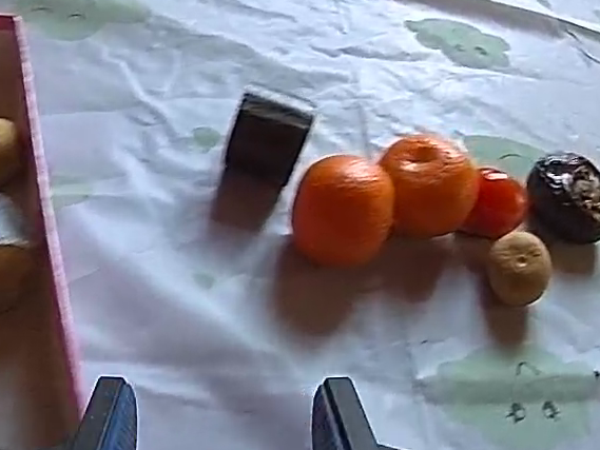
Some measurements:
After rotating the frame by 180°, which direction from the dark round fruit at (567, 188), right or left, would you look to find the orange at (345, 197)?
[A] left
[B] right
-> [B] right
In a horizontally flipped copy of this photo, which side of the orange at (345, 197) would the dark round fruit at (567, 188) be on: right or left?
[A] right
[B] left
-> [B] left
